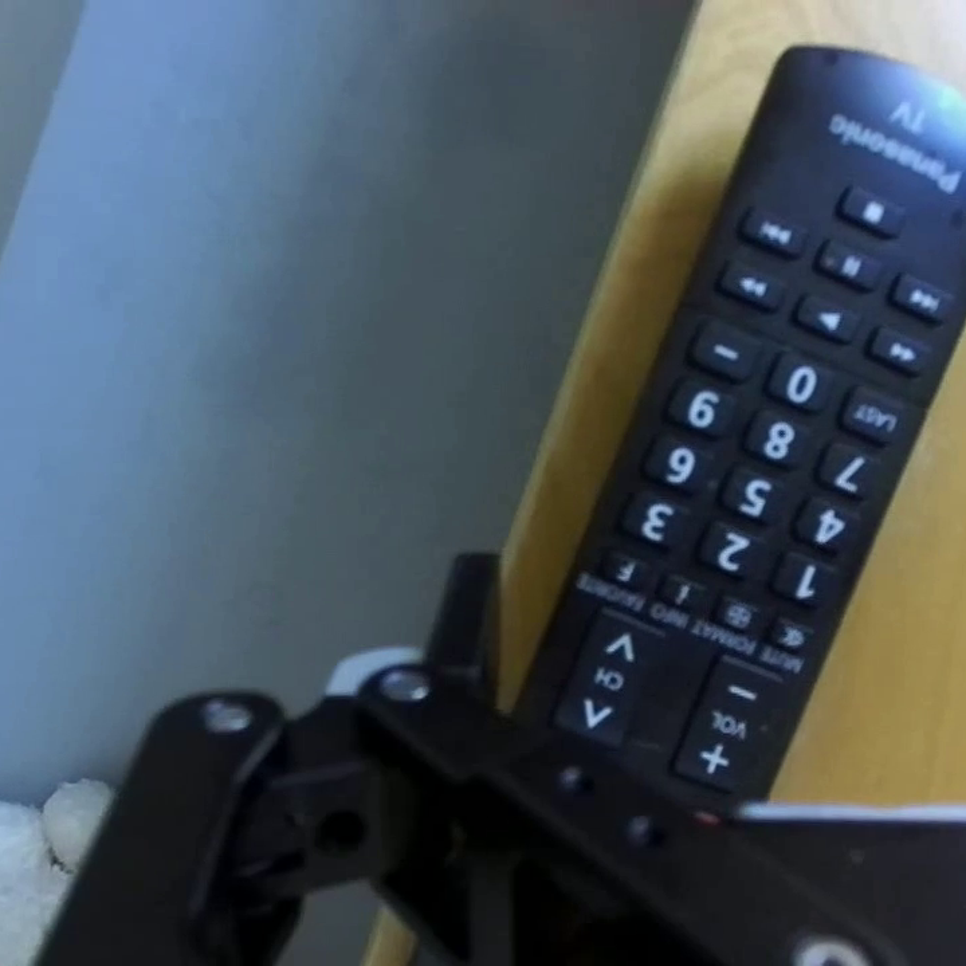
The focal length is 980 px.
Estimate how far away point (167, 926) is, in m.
0.079
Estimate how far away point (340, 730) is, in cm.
11.3
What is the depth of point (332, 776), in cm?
11.1
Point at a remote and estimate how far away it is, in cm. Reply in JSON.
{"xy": [879, 172], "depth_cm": 17.1}
